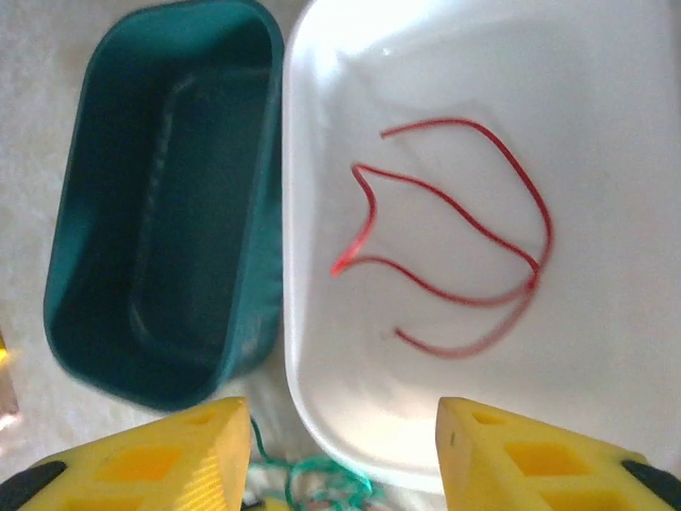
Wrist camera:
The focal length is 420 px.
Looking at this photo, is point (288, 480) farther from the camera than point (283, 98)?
yes
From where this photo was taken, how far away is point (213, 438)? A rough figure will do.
7 centimetres
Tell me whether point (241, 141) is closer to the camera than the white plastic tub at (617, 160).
no
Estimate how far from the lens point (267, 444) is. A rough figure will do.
28 centimetres
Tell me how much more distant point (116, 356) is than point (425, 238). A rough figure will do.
6 centimetres
